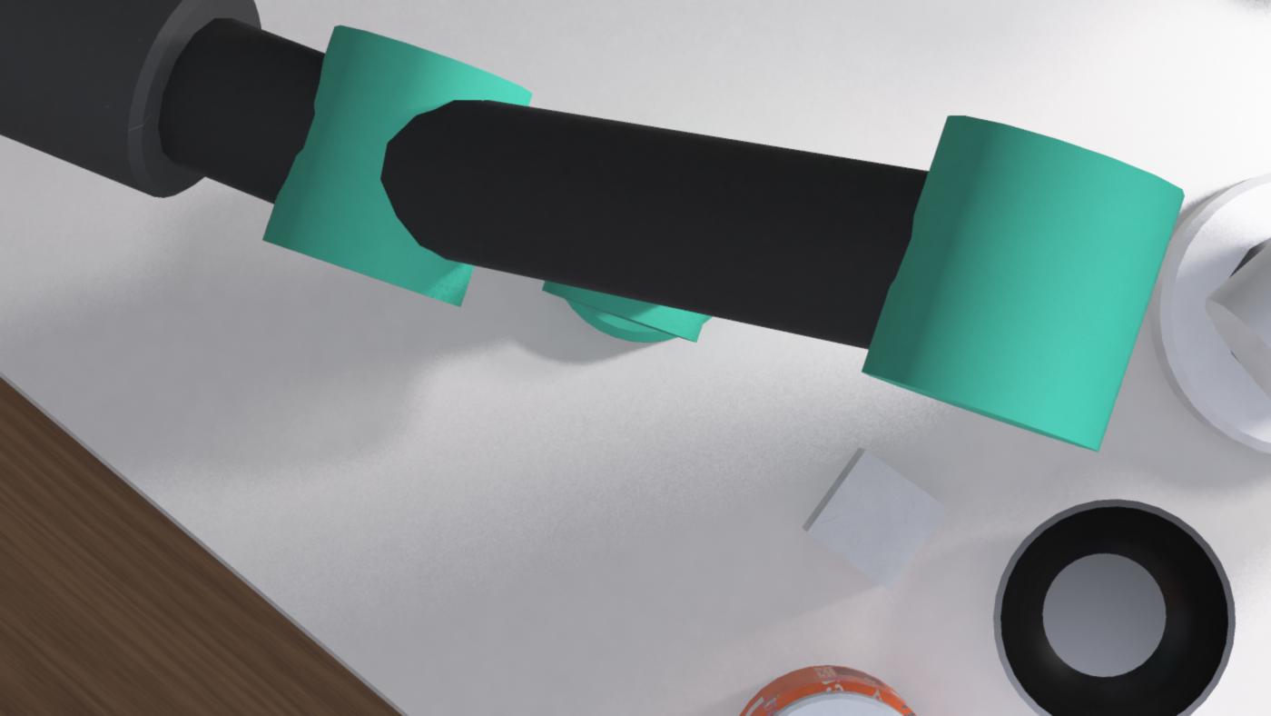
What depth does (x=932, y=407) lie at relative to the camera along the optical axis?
1384 mm

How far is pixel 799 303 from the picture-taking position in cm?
84.8

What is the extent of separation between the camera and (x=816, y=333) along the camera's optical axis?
0.857 metres

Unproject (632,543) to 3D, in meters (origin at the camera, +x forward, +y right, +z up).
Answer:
(1.384, -0.001, -0.079)

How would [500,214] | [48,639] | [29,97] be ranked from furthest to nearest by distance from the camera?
[48,639] → [29,97] → [500,214]

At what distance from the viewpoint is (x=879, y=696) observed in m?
1.307

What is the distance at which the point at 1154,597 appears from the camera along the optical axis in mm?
1380

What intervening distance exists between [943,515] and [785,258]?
1.683 ft

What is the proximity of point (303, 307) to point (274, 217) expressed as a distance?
1.357ft

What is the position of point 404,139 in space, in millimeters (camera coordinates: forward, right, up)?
(951, -67, 63)

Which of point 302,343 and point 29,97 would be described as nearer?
point 29,97

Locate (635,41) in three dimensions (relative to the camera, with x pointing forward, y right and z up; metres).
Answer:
(1.385, 0.000, 0.134)

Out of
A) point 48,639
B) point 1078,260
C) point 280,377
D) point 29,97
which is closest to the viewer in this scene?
point 1078,260

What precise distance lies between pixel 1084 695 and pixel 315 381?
1.147 ft

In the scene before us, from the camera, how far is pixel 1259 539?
138.4 cm

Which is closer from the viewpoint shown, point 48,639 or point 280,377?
point 280,377

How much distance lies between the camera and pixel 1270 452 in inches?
53.26

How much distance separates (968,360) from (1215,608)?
0.599 metres

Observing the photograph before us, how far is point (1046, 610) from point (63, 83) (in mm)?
558

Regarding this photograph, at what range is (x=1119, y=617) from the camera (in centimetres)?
138.0

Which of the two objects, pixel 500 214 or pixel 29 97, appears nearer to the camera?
pixel 500 214

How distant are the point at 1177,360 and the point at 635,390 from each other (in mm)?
227

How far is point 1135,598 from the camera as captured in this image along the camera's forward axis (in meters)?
1.380
